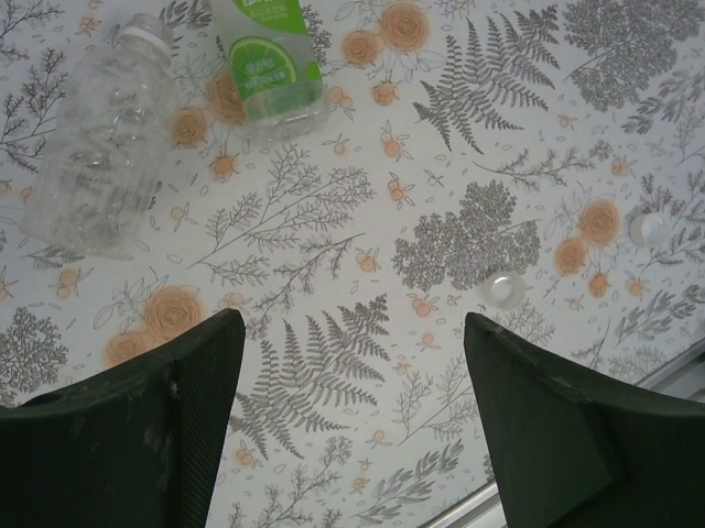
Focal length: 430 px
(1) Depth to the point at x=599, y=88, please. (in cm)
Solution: 37.6 centimetres
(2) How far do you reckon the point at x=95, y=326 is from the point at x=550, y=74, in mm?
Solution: 419 millimetres
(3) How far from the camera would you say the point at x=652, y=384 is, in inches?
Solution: 15.6 inches
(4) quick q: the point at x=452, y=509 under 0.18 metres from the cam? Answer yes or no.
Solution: no
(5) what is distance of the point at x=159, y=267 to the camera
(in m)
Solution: 0.320 metres
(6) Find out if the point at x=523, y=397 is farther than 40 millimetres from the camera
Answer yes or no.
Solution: yes
